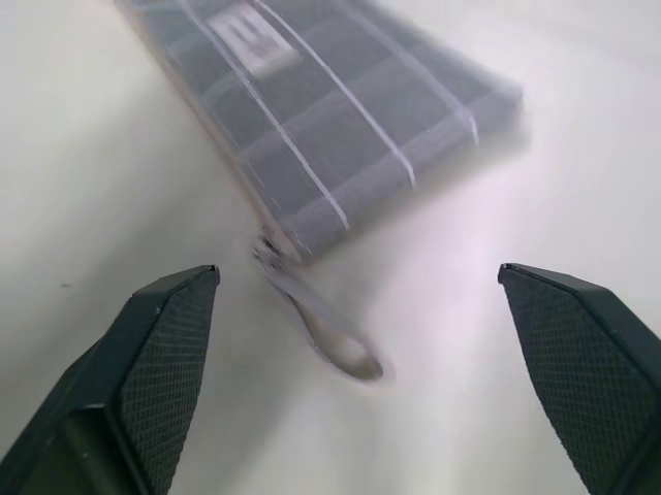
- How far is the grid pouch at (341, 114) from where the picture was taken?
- About 185 mm.
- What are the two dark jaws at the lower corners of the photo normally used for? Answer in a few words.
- Gripping and picking up objects
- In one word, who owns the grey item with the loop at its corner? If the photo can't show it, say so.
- Unknown
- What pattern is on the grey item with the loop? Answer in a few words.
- Checked, with pale crossing lines
